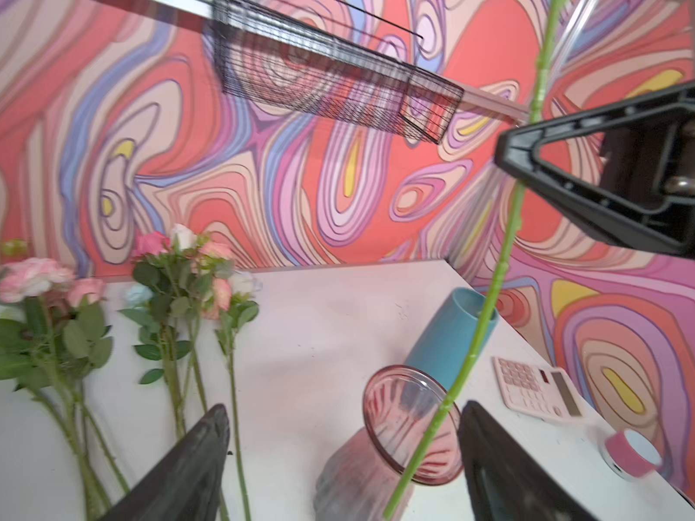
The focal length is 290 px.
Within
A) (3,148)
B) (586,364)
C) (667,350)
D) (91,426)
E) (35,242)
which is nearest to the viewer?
(91,426)

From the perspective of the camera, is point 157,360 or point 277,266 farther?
point 277,266

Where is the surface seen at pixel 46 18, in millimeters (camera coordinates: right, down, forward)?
(-386, -290, 358)

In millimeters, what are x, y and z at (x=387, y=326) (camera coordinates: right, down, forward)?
(89, 138, 659)

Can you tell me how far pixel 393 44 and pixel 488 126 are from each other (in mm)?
365

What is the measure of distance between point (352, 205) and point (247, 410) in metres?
0.497

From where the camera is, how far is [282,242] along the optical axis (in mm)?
716

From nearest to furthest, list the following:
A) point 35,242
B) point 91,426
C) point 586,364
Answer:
point 91,426, point 35,242, point 586,364

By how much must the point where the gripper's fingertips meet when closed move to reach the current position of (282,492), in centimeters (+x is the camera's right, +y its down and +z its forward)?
(-8.1, 22.6, 27.5)

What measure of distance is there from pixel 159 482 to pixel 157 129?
564mm

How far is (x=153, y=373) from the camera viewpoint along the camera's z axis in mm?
426

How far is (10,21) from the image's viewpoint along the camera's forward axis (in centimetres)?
34.6

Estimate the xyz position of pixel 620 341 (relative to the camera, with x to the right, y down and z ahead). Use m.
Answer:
(0.592, 0.164, 0.649)

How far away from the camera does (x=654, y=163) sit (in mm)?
129

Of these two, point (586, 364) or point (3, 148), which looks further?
point (586, 364)

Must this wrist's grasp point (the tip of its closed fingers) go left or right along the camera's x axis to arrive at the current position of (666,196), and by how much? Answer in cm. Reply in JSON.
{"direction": "right", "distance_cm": 13.8}

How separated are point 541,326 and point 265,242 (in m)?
0.746

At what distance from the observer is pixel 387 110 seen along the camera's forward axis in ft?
2.090

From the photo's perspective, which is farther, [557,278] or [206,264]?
[557,278]

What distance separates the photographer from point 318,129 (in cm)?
61.1

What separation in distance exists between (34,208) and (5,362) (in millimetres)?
244

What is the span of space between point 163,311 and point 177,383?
10.5cm

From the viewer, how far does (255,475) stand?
0.377 m

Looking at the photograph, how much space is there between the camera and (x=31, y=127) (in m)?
0.407

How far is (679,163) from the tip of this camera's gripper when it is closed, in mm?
171

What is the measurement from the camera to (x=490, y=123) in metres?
0.784

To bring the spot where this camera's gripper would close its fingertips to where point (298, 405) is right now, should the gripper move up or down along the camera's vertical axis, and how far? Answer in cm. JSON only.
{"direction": "down", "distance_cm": 16.6}
